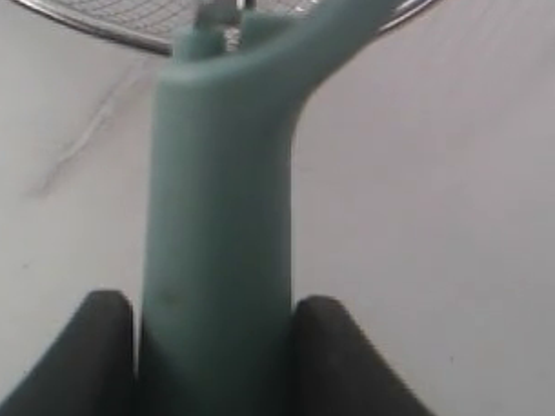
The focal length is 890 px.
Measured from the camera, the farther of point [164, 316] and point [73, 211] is point [73, 211].
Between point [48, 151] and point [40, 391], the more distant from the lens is point [48, 151].
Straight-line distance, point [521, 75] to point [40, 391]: 272 mm.
